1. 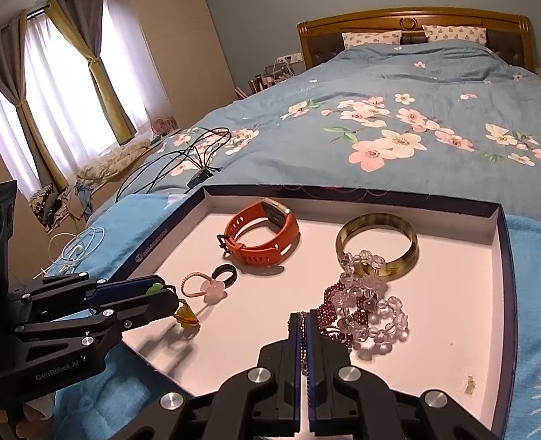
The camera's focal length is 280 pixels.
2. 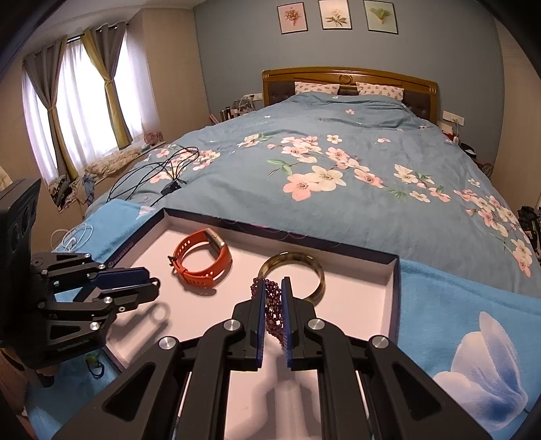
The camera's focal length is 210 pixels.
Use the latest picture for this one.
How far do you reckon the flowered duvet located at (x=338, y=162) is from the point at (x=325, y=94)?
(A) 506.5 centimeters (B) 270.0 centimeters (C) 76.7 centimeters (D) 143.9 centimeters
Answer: D
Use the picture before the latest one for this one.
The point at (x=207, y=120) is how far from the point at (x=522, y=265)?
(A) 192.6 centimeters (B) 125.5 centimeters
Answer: B
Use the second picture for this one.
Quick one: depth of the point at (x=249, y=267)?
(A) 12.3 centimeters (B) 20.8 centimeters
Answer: B
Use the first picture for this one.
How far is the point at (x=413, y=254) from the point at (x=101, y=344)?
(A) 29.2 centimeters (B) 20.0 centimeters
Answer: B
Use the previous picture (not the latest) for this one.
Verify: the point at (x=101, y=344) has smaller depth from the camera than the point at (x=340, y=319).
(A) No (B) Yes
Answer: B
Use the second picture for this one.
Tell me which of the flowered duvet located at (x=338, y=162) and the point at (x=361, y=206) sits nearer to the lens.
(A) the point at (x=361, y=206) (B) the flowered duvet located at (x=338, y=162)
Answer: A
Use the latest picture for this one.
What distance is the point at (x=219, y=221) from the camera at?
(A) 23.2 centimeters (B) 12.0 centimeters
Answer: A
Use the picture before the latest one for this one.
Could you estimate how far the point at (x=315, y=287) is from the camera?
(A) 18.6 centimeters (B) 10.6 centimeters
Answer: A
